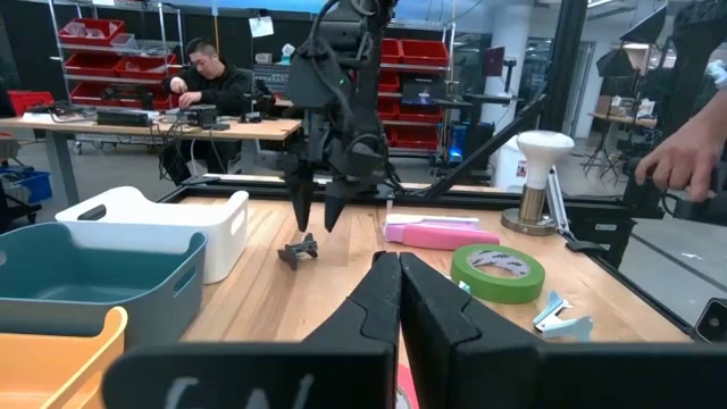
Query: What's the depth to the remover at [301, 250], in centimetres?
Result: 51.4 centimetres
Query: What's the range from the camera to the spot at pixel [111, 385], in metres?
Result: 0.035 metres
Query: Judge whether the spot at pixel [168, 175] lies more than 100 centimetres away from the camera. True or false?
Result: true
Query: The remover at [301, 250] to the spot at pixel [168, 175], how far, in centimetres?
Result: 216.1 centimetres
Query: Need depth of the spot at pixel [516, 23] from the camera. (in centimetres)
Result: 361.4 centimetres
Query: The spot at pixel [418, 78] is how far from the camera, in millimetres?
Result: 4286 millimetres
